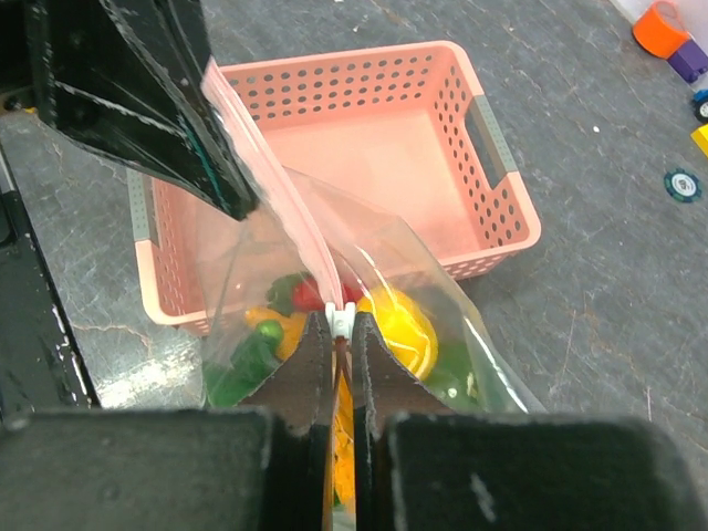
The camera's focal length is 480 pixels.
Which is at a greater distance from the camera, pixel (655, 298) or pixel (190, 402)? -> pixel (655, 298)
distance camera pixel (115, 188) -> about 43.4 centimeters
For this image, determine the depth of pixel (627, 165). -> about 50.7 centimeters
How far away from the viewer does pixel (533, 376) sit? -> about 41.3 centimeters
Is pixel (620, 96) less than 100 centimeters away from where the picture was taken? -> yep
